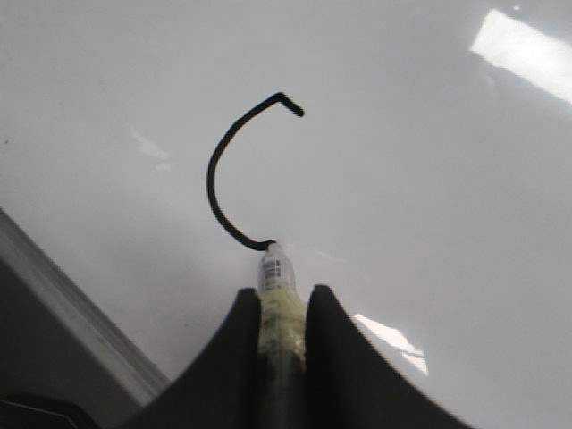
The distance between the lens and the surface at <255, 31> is 21.8 centimeters.
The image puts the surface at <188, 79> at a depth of 22.0 centimeters.
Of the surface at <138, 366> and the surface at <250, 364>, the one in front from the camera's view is the surface at <250, 364>.
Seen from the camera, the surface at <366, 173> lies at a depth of 20.2 centimeters.
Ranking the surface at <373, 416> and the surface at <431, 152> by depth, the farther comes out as the surface at <431, 152>.
